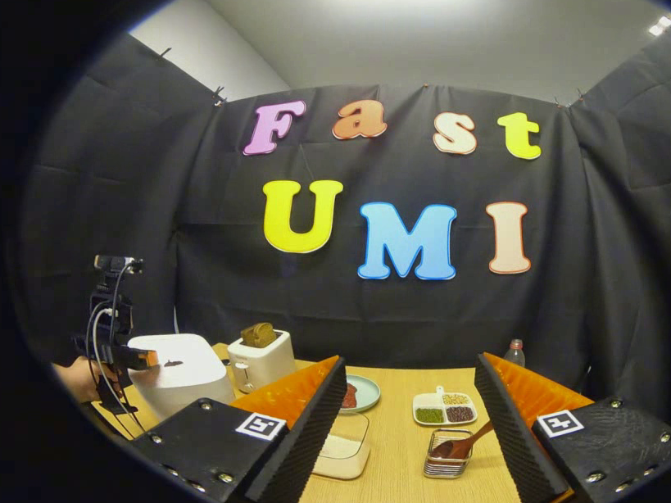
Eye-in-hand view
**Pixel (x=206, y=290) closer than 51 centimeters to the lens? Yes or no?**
no

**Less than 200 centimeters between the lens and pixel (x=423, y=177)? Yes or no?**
yes

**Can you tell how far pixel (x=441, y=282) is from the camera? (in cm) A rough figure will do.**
88 centimeters

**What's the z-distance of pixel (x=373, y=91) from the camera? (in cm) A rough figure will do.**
101 centimeters

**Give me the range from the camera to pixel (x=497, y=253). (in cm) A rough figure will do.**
83 centimeters

